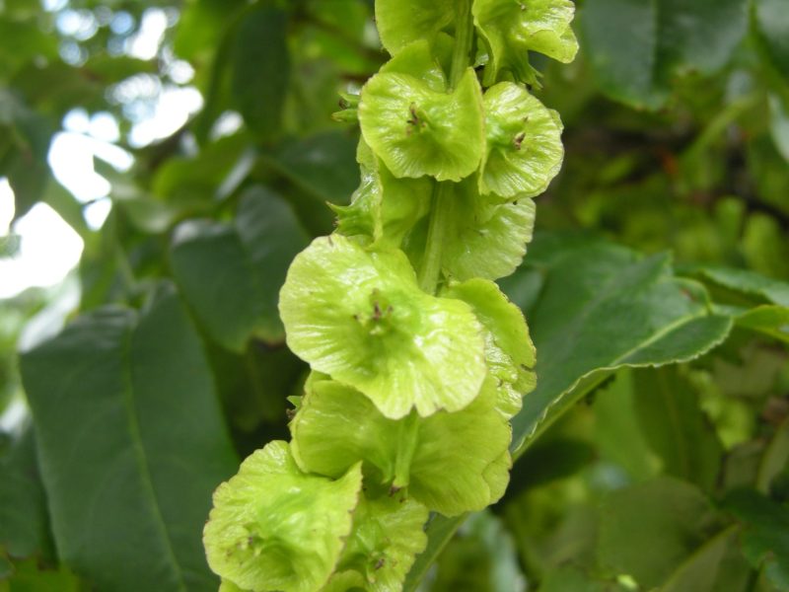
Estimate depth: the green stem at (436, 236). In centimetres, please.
14.0
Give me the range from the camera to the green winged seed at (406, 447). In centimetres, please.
12.8
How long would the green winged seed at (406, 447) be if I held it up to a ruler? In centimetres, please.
2.1
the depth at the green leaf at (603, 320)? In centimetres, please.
18.0
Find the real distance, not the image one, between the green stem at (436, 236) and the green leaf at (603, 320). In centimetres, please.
4.8
